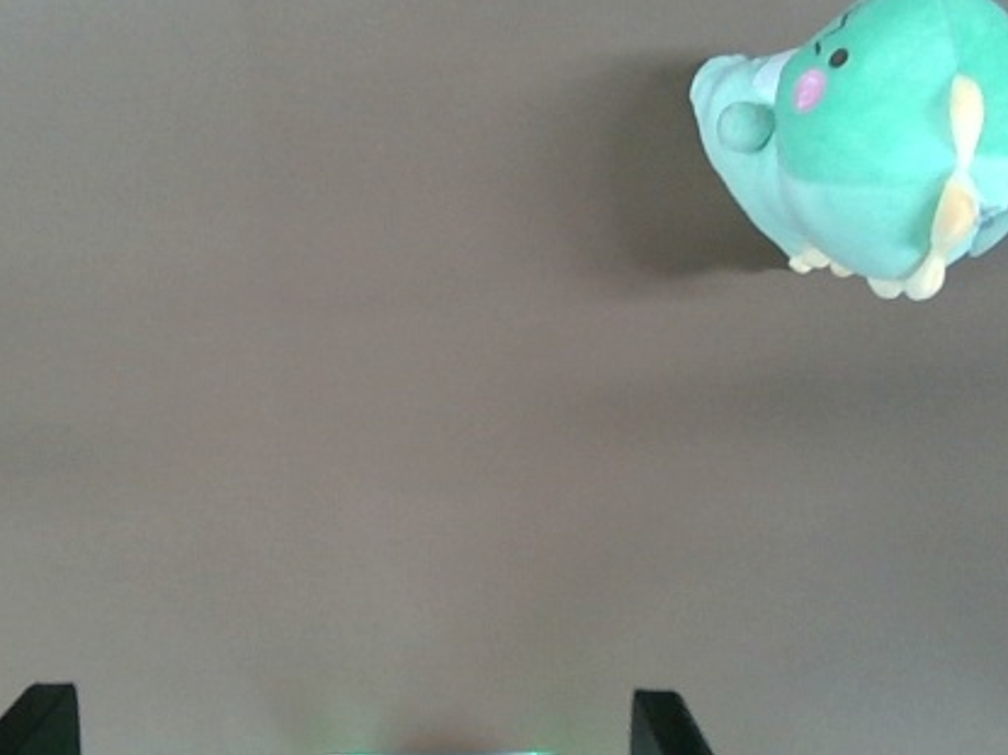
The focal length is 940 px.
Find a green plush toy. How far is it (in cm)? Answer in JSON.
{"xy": [875, 146], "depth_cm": 37.6}
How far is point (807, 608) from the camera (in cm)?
65.9
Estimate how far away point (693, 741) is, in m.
0.13
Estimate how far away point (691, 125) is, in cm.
54.1
